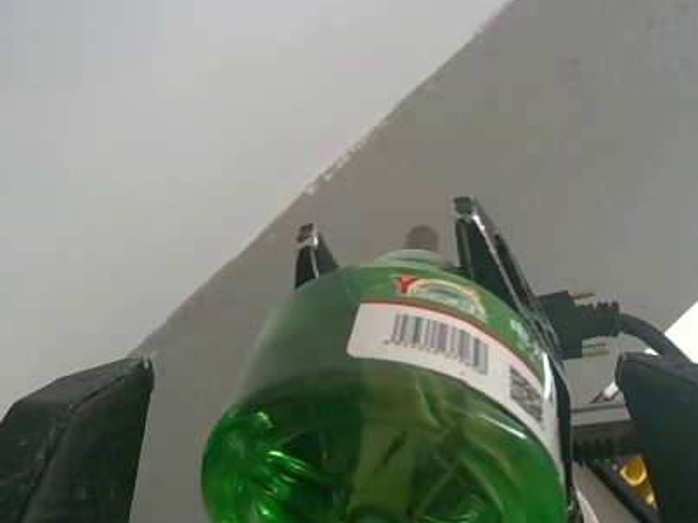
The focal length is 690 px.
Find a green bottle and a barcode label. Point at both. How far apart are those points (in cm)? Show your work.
Green bottle: pixel (385, 475), depth ≈ 8.9 cm
Barcode label: pixel (433, 336), depth ≈ 9.1 cm
Offset across the image ≈ 1.9 cm
Depth offset = 9.1 − 8.9 = 0.2 cm
Straight-line distance = √(offset across the image² + depth offset²) = √(1.9² + 0.2²) = 1.9 cm
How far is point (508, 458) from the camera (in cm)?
8.6
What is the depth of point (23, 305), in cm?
43.9
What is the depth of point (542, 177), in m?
0.705
